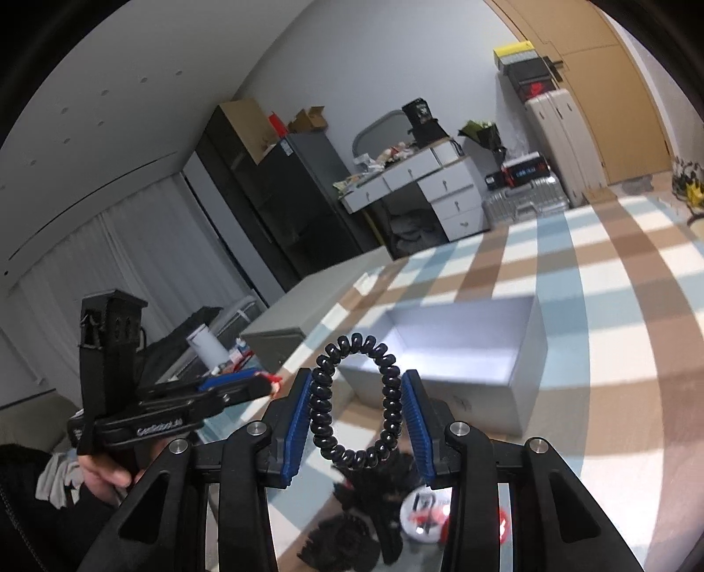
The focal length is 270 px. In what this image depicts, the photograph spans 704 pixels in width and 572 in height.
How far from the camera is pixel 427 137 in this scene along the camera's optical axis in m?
1.45

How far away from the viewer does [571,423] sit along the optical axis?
13.7 cm

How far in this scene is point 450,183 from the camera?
1.51m

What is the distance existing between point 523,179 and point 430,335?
1273mm

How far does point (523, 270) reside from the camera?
340 mm

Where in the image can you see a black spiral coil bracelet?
(354, 396)

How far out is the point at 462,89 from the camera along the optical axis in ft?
4.58

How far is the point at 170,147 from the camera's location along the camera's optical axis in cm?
210.1

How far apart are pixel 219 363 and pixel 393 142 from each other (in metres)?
1.96

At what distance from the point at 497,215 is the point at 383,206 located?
120.2 centimetres

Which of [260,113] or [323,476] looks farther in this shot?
[260,113]

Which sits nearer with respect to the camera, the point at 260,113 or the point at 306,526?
the point at 306,526

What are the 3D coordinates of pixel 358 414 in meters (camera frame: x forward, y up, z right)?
(0.288, -0.123, -0.001)

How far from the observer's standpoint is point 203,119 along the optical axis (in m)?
2.04

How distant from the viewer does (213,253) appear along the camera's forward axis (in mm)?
3201

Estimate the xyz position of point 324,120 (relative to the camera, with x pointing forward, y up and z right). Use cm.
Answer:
(205.4, 169.7, -32.1)

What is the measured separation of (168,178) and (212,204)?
956 millimetres

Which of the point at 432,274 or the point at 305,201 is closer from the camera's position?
the point at 432,274
